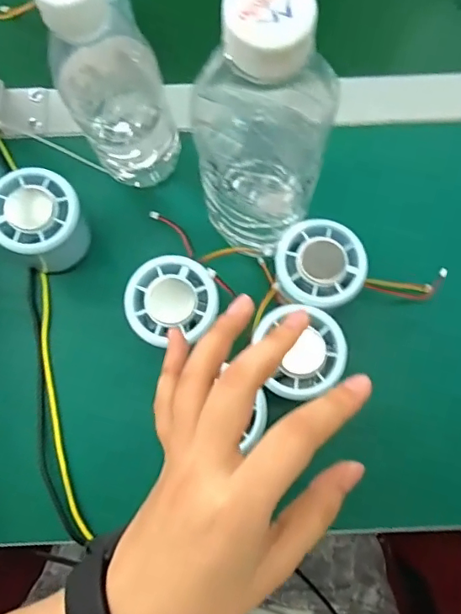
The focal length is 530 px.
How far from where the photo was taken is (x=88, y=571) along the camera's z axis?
0.805 feet

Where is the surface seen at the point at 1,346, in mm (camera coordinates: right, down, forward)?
(-173, 29, 407)

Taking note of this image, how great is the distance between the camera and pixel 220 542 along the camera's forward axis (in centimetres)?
21.2

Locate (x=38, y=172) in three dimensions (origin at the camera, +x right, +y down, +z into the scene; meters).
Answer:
(-0.125, -0.088, 0.346)

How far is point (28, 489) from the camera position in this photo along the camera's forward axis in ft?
1.319

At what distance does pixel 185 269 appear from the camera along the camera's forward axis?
0.334 meters

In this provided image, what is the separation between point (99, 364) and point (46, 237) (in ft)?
0.360

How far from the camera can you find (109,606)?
232 millimetres

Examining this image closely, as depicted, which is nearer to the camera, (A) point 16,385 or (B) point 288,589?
(A) point 16,385

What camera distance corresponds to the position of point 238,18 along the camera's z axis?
17.4 centimetres

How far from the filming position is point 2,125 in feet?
1.321

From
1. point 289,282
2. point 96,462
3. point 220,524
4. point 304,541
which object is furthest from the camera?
point 96,462

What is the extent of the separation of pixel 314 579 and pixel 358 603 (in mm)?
50

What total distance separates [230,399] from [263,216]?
12.6 centimetres

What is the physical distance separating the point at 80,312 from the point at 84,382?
52 mm

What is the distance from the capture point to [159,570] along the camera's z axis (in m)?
0.221

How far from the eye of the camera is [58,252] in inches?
15.29

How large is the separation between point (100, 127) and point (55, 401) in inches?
7.72

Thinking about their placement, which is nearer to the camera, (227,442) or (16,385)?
(227,442)

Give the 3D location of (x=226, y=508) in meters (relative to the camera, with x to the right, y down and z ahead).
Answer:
(-0.001, 0.080, 0.211)

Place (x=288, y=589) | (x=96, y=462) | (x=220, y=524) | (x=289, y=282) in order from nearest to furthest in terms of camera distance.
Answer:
(x=220, y=524), (x=289, y=282), (x=96, y=462), (x=288, y=589)

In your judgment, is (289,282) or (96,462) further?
(96,462)
